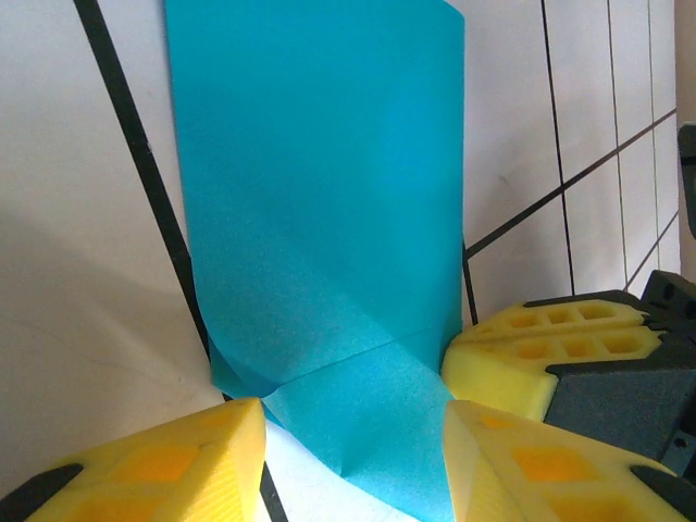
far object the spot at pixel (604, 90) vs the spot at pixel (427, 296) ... The spot at pixel (604, 90).
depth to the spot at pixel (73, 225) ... 8 centimetres.
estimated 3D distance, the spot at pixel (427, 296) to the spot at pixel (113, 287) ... 10 centimetres.
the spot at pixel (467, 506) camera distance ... 8 centimetres.
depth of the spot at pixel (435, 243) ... 15 centimetres.
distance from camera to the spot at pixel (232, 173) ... 10 centimetres.
